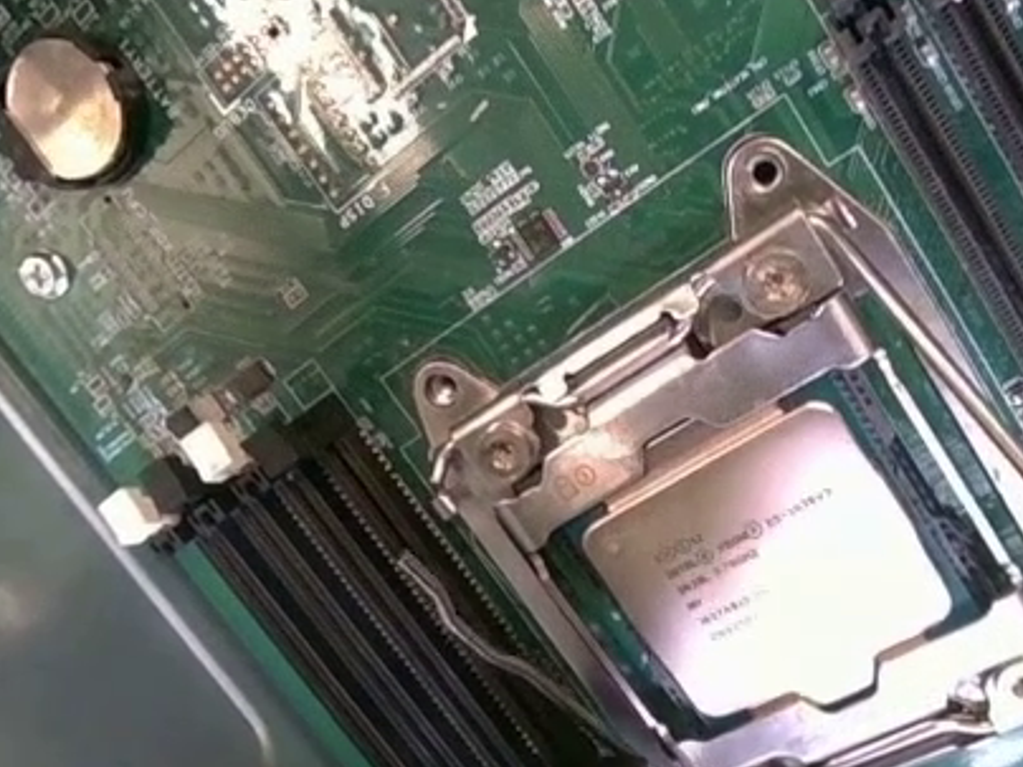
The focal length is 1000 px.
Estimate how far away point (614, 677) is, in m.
0.16
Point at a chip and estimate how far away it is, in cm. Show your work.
Location: (783, 558)
Edge pixels: (660, 654), (889, 487)
Span in the image = sqrt((889 - 660)^2 + (654 - 487)^2) = 283 px
Real span ≈ 4.2 cm
Depth = focal length * real span / span in the image = 1000 * 4.2 / 283 = 14.8 cm
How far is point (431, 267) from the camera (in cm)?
14.7
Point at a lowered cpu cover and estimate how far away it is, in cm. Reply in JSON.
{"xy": [814, 322], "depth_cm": 13.0}
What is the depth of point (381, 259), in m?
0.15
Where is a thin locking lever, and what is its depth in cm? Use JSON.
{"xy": [467, 639], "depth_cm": 16.8}
